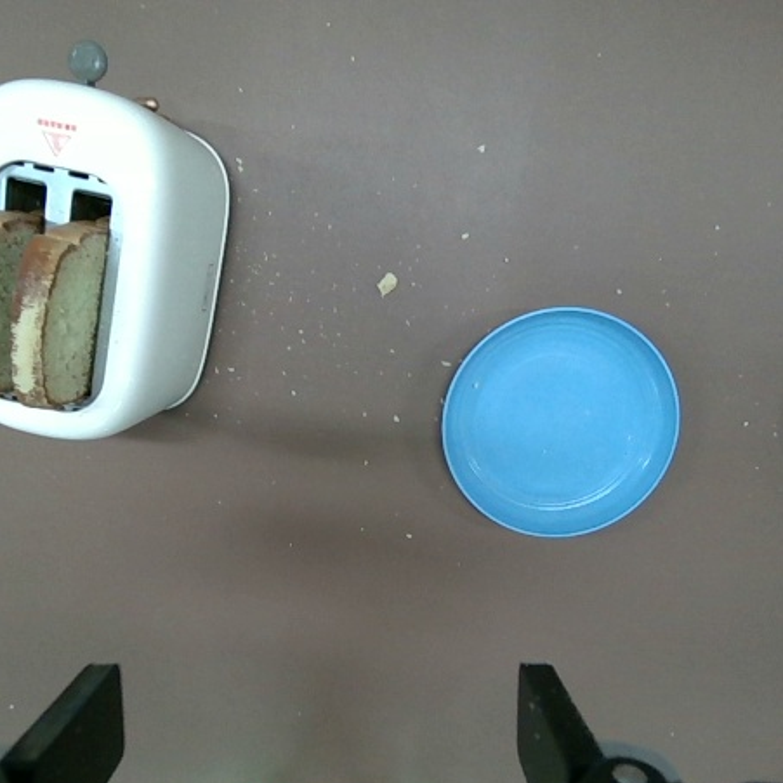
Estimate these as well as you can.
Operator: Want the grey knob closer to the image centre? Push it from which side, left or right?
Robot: Left
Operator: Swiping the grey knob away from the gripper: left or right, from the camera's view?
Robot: Left
